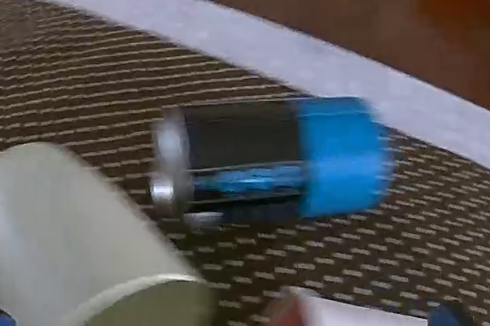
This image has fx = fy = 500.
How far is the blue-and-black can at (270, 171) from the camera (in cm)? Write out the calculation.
Actual size ~ 6.3 cm
Edges: (266, 101), (274, 222)
Size in the image = sqrt((274 - 266)**2 + (222 - 101)**2) = 121 px
Depth = focal length * actual size / size in the image = 500 * 6.3 / 121 = 26.0 cm
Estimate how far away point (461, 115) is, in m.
0.38
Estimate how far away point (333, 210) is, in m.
0.27
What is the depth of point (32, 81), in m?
0.35
